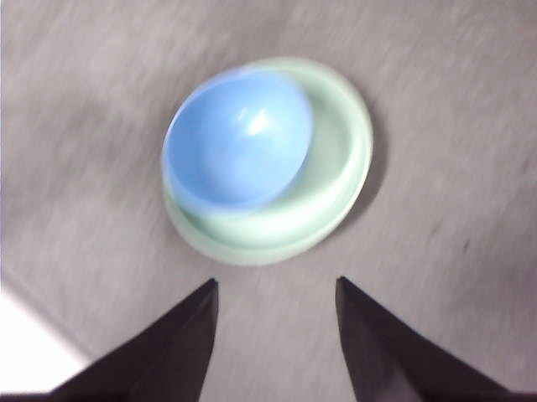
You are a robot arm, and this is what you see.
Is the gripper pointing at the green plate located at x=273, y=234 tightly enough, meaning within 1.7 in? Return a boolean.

false

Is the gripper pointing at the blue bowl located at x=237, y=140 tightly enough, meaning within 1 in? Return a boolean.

false

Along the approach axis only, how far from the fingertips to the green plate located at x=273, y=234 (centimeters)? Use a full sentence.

Along the tool axis, the green plate located at x=273, y=234 sits beyond the tool tip by 20.4 cm.

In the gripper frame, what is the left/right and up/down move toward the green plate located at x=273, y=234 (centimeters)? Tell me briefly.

You'd move 0.2 cm to the left and 8.1 cm down.

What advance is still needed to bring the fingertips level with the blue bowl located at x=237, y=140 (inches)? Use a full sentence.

The approach depth from the fingertips to the blue bowl located at x=237, y=140 is about 10.8 in.

